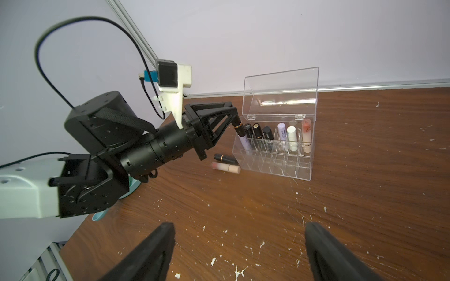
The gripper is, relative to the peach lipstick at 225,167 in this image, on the right.
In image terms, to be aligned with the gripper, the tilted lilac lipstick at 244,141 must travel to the left.
